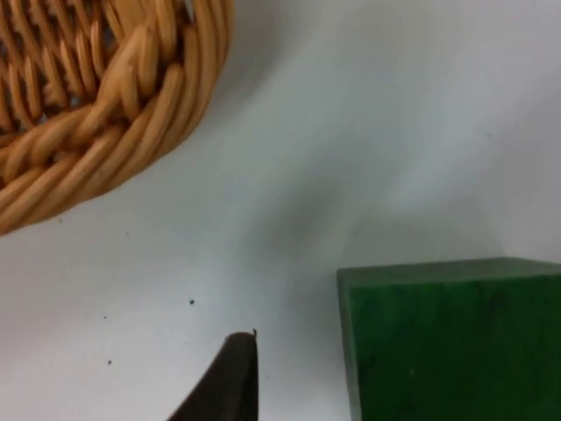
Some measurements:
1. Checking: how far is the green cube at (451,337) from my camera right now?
0.106 m
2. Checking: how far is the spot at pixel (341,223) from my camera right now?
0.157 m
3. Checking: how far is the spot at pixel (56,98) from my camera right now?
0.149 m
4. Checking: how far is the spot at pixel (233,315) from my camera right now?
0.157 m
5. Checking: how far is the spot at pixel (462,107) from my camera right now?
0.156 m
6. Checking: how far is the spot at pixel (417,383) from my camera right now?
0.106 m
